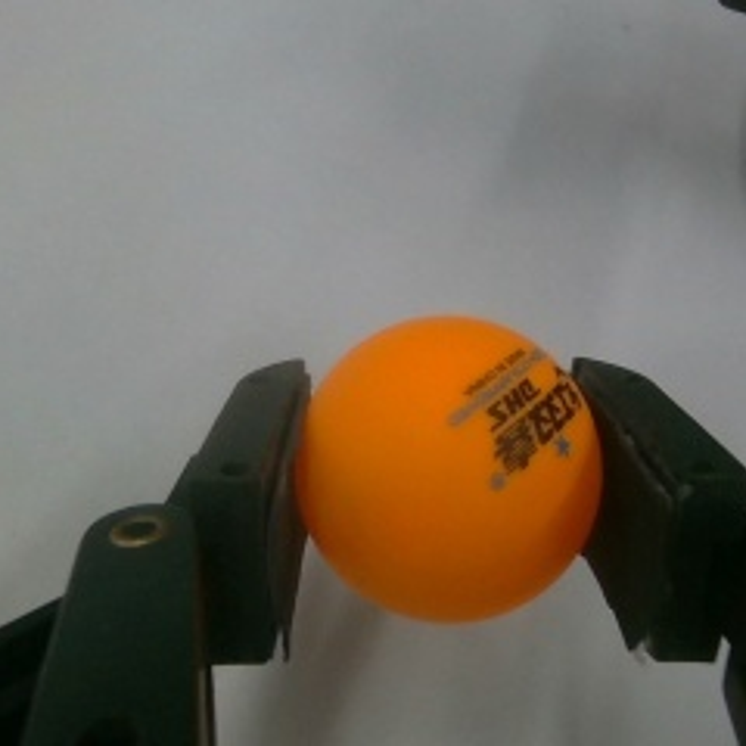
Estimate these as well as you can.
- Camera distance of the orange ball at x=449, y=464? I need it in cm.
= 6.4
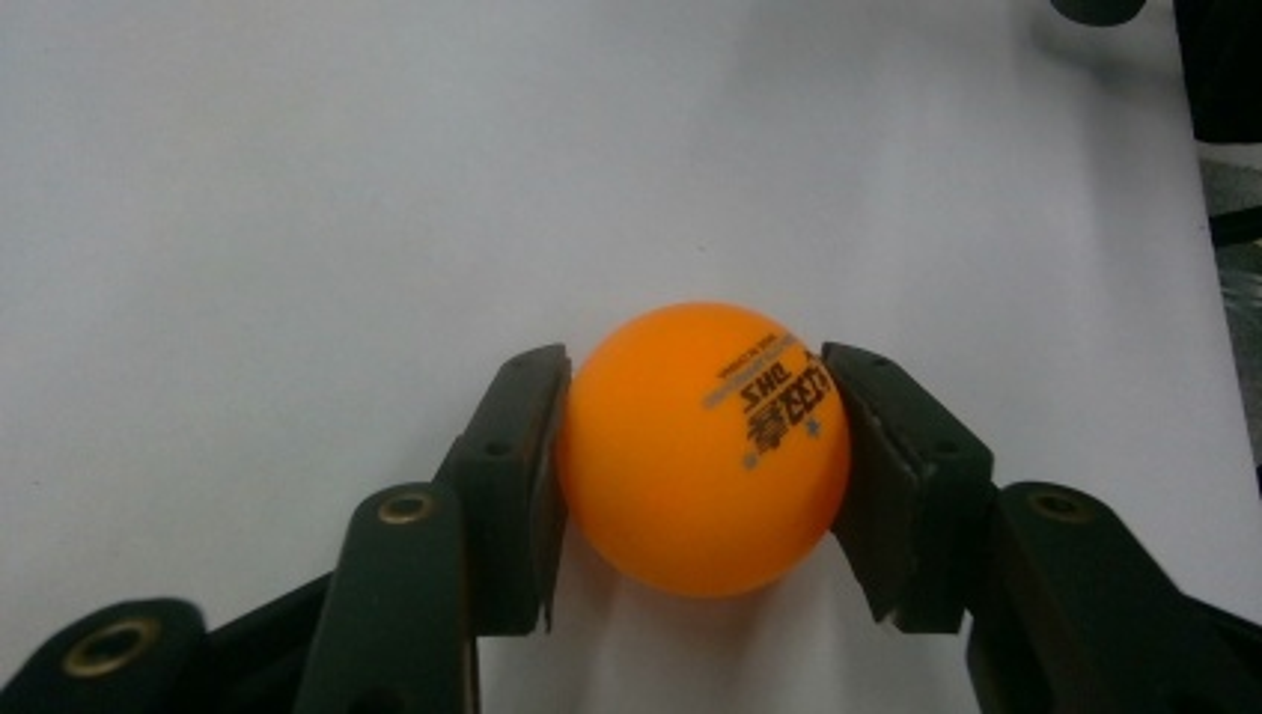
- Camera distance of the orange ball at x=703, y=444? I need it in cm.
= 6.4
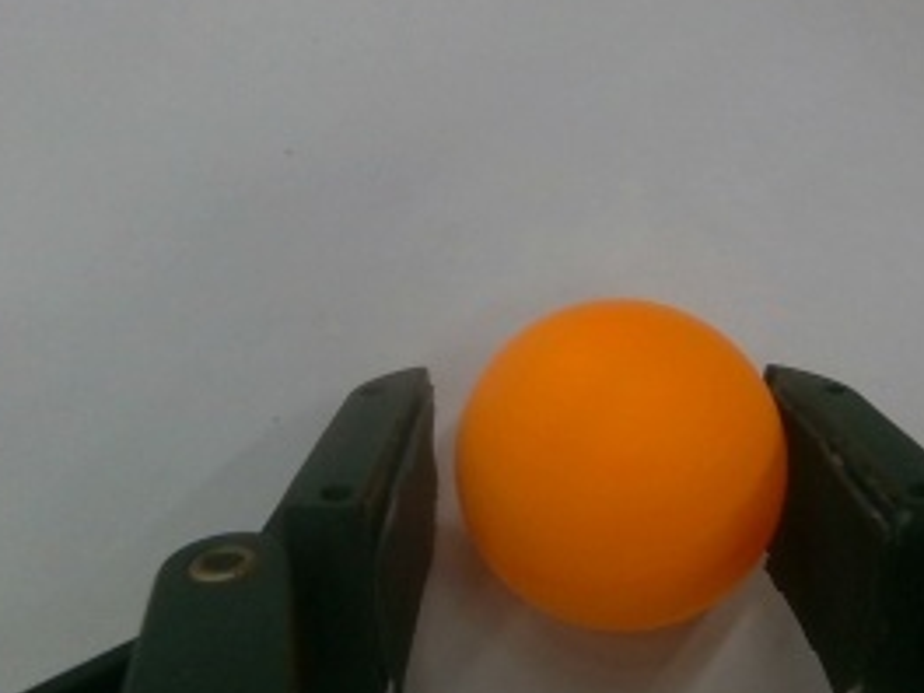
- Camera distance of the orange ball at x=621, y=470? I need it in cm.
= 6.7
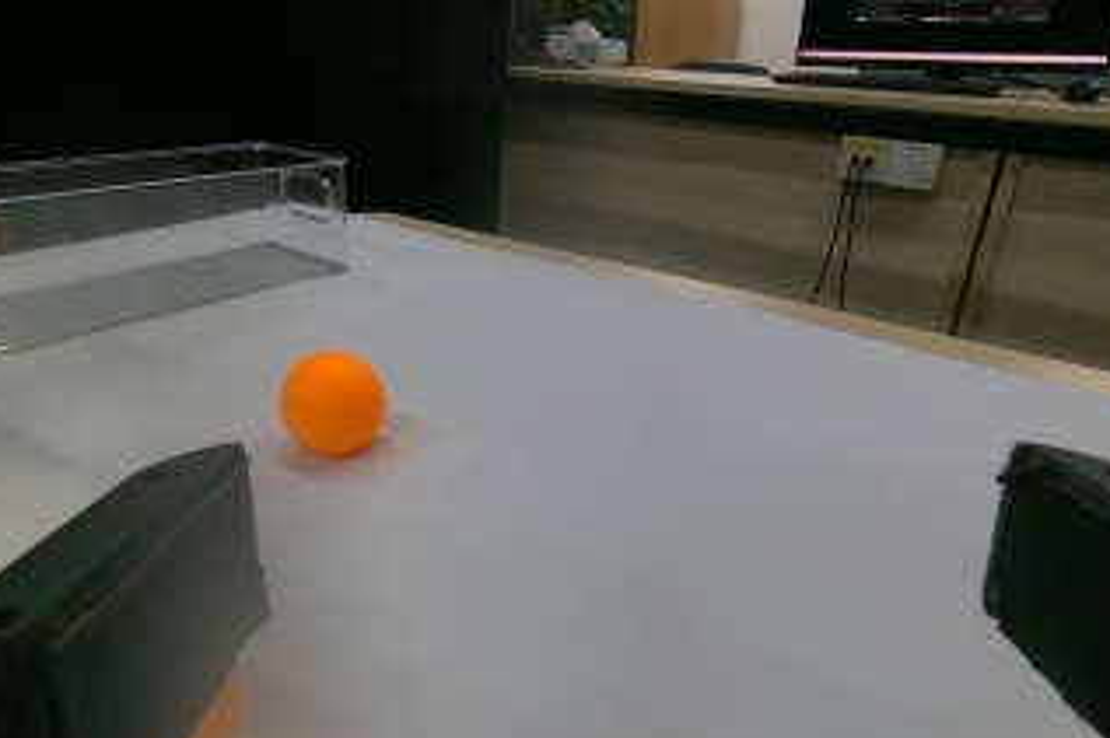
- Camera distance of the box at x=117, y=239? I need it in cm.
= 38.8
